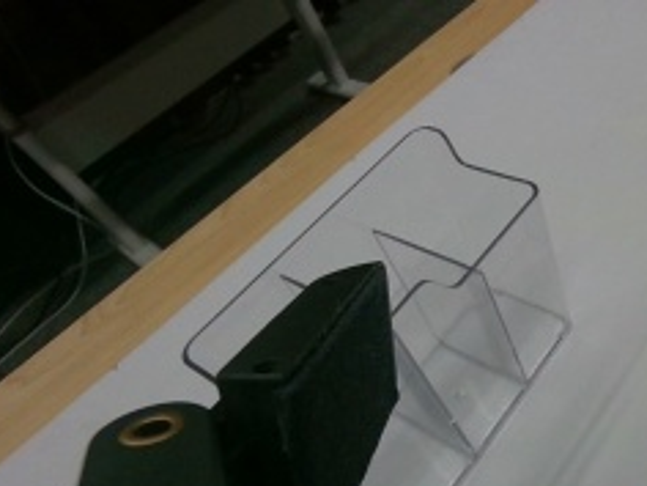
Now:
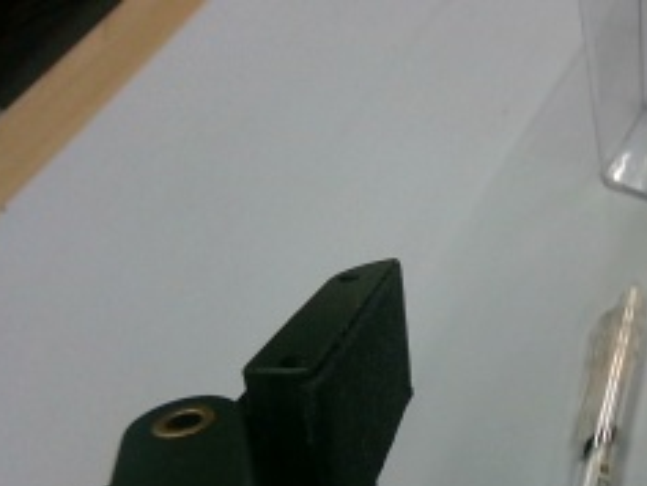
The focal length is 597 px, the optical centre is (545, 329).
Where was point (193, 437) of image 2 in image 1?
on the gripper
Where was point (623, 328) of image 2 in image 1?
out of view
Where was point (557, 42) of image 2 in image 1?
[596, 261]
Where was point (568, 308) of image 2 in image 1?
out of view
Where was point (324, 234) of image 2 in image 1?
hidden
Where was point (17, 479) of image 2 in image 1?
out of view
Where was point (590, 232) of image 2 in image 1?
[607, 448]
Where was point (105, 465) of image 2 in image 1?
out of view
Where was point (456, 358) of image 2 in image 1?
out of view
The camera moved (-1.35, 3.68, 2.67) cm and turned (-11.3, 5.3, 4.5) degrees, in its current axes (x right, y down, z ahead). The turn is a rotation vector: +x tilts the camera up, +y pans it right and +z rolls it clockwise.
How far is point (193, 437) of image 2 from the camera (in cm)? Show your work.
Match in image 1: it moves with the camera, so can't triangulate
Estimated depth ≈ 6.8 cm
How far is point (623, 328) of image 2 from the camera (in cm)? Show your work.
Match in image 1: out of view, so can't triangulate
Estimated depth ≈ 21.0 cm
